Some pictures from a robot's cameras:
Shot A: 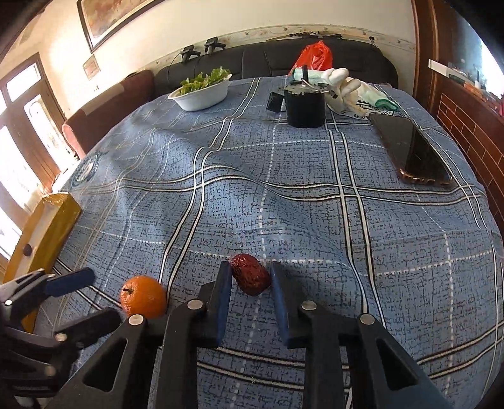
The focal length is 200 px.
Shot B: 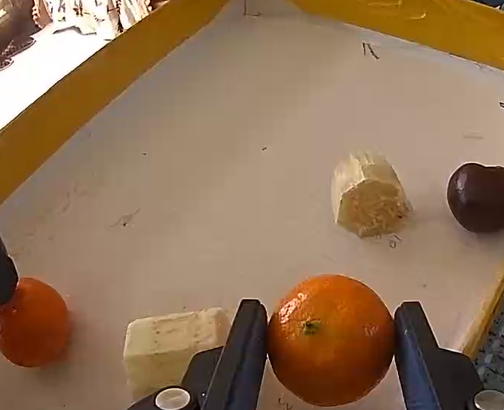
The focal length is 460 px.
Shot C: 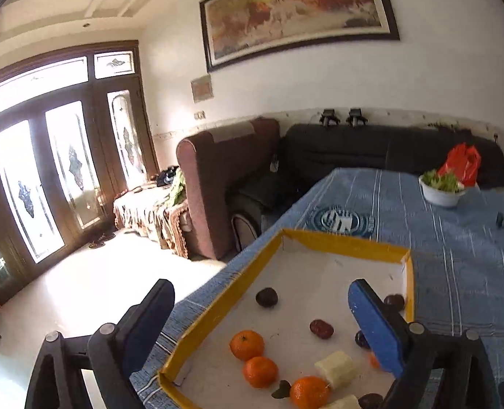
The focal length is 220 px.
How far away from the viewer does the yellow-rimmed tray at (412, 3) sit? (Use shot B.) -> 22.5 centimetres
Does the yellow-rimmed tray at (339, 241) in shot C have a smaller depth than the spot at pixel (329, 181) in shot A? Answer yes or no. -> No
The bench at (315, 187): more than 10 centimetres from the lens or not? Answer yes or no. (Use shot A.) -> Yes
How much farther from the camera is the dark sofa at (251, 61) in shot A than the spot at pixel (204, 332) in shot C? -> 83.9 centimetres
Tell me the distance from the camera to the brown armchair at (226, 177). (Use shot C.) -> 149.6 centimetres
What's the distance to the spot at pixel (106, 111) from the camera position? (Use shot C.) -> 235.1 centimetres
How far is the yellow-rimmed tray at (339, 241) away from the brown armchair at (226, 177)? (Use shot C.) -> 121.5 centimetres
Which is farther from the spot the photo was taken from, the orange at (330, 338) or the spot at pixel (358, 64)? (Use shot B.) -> The spot at pixel (358, 64)
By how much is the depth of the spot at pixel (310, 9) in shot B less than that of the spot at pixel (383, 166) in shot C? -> 106.7 centimetres
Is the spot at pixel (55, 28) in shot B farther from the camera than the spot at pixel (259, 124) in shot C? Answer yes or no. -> Yes
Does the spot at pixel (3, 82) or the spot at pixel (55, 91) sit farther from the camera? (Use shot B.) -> The spot at pixel (3, 82)
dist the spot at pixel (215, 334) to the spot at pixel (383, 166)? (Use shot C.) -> 151.5 centimetres
